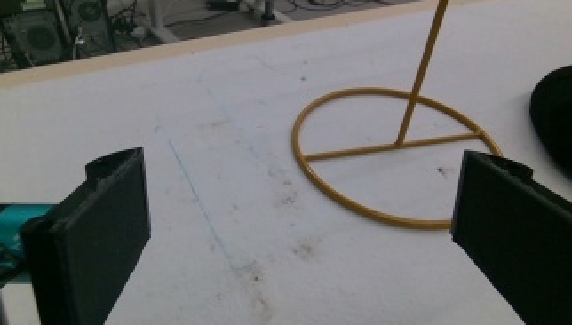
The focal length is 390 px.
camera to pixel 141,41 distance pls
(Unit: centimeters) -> 181.5cm
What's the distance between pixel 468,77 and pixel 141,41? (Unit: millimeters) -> 1741mm
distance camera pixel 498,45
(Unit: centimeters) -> 46.7cm
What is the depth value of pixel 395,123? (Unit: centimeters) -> 33.5cm
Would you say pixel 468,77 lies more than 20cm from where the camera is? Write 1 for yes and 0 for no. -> 1
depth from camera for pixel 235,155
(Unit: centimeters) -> 29.2cm
